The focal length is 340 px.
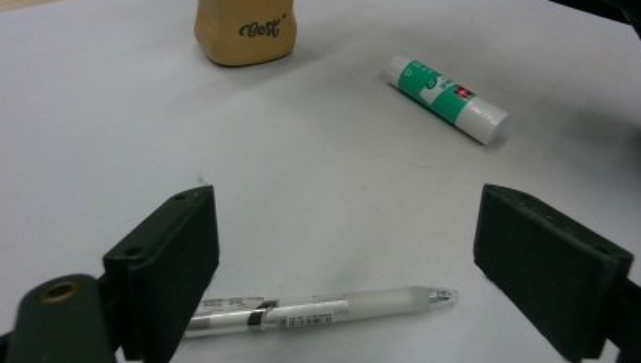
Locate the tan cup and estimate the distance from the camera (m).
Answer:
[246, 28], 0.254 m

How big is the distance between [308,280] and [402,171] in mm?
97

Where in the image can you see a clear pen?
[325,310]

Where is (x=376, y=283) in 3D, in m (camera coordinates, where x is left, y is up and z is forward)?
(-0.027, -0.050, 0.166)

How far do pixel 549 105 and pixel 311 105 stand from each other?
0.205 meters

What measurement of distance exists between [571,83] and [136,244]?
38.3 centimetres

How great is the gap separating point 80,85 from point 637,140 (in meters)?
0.429

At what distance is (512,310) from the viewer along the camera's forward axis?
0.536 ft

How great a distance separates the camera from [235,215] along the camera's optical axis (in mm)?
185

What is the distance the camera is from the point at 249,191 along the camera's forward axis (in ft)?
0.646

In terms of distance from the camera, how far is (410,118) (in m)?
0.257

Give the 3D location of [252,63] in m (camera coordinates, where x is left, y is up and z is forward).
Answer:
(0.056, 0.097, 0.279)

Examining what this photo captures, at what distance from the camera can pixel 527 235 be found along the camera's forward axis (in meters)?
0.080

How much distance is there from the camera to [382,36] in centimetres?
34.4

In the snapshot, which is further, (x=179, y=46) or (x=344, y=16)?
(x=344, y=16)

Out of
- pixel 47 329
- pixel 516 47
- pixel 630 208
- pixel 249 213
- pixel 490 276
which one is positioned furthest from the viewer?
pixel 516 47

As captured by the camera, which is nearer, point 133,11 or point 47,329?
point 47,329

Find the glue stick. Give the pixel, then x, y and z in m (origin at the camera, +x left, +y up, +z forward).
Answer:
(446, 99), at (-0.091, 0.059, 0.244)

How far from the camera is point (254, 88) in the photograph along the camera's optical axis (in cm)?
26.5

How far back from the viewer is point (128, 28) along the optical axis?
30.9cm
